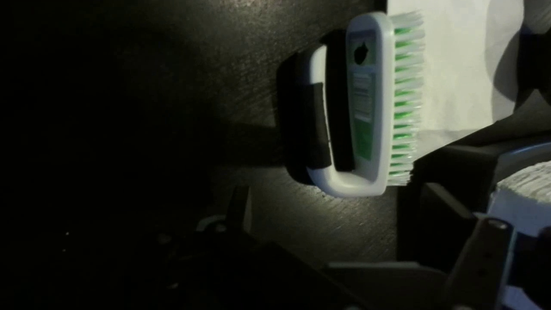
What depth would a depth sensor at the camera report for the napkin @ x=460, y=64? Answer in a sentence.
The camera's distance to the napkin @ x=460, y=64 comes out to 9.7 inches.
Depth reading at the brush @ x=363, y=103? Tell me briefly.
The camera is separated from the brush @ x=363, y=103 by 7.0 inches.
Can you tell if the handle @ x=317, y=125 is closer to the camera than the spot at pixel x=302, y=186?
Yes
